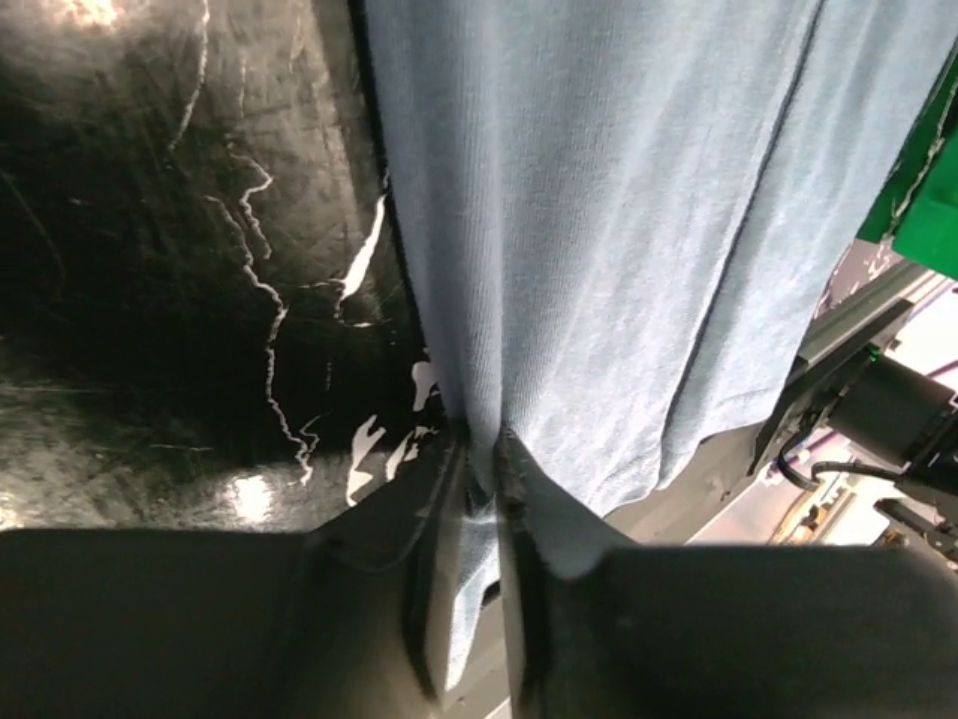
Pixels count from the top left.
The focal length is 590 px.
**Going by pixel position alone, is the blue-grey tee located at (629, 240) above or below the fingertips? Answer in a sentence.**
In the photo, the blue-grey tee located at (629, 240) is above the fingertips.

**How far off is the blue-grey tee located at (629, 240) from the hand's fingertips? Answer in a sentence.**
The blue-grey tee located at (629, 240) sits 0.064 meters from the gripper's fingertips.

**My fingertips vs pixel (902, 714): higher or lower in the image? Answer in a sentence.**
In the image, the fingertips appear higher than pixel (902, 714).

